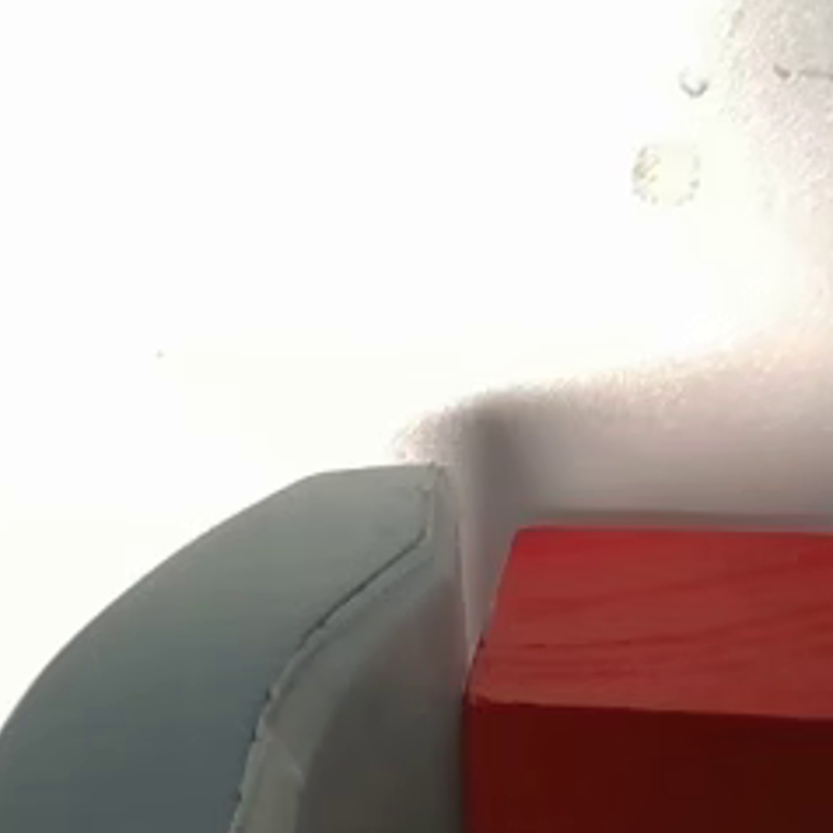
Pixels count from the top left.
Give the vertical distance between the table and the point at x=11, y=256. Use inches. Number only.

0.0

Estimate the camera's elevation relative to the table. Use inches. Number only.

5.8

